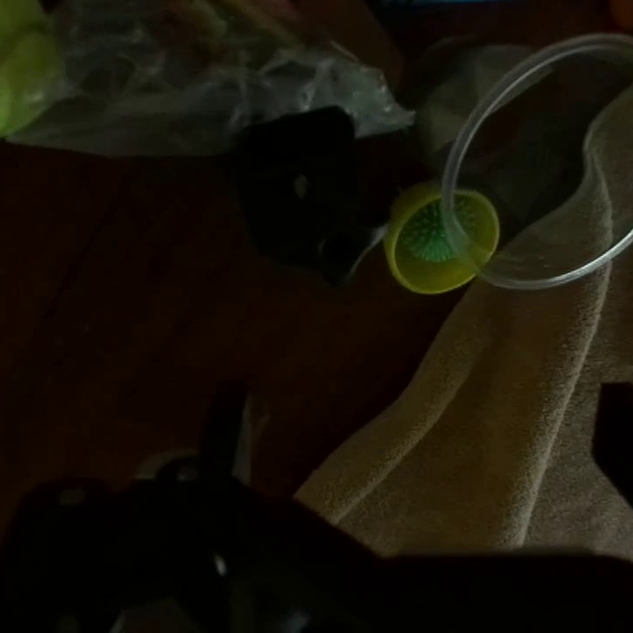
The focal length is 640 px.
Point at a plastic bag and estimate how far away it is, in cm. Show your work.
Pixel: (185, 69)
Endpoints: (57, 77), (382, 77)
Size in the image = 382 - 57 = 325 px
Real size ≈ 12.0 cm
Depth = focal length * real size / size in the image = 640 * 12.0 / 325 = 23.6 cm
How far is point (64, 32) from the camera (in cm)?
22.7
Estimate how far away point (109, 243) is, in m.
0.324
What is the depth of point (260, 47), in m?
0.242
